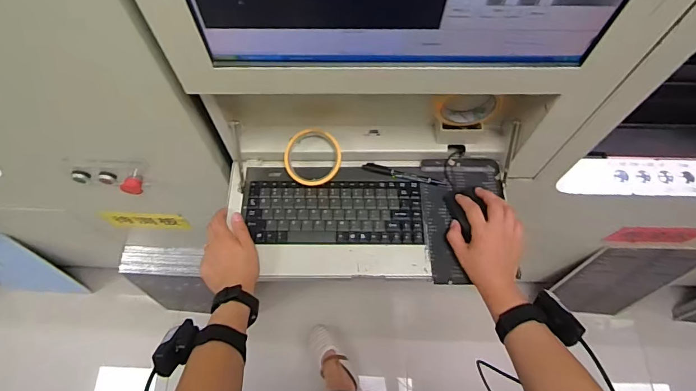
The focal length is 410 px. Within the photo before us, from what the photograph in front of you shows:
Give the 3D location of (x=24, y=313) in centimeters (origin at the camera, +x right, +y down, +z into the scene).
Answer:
(-111.0, 40.4, 137.6)

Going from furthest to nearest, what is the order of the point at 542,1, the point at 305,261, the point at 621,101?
the point at 305,261
the point at 621,101
the point at 542,1

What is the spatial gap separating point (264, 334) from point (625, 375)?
1182mm

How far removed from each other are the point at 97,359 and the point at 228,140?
135.1 cm

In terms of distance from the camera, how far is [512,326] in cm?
50.5

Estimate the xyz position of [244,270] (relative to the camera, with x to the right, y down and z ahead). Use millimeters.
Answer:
(-142, 102, 557)

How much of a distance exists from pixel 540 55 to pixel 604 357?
4.500 ft

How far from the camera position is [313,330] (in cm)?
131.2

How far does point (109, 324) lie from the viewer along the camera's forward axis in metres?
1.530

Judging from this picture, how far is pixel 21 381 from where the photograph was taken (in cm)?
135.1

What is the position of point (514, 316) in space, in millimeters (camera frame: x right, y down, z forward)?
(204, 149, 507)

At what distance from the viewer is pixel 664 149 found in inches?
36.05

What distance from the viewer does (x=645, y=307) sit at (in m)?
1.464

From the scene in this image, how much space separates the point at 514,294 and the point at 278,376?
0.928 metres

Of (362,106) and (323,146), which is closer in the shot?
(323,146)

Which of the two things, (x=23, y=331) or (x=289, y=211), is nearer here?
(x=289, y=211)

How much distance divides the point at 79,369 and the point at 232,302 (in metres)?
1.344

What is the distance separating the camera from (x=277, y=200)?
2.131 feet

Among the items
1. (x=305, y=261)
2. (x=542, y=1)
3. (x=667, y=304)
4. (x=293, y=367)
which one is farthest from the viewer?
(x=667, y=304)

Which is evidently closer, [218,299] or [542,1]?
[542,1]

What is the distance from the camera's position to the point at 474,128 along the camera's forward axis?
65.5cm

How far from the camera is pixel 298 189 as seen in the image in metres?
0.660

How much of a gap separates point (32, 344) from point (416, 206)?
4.872 feet
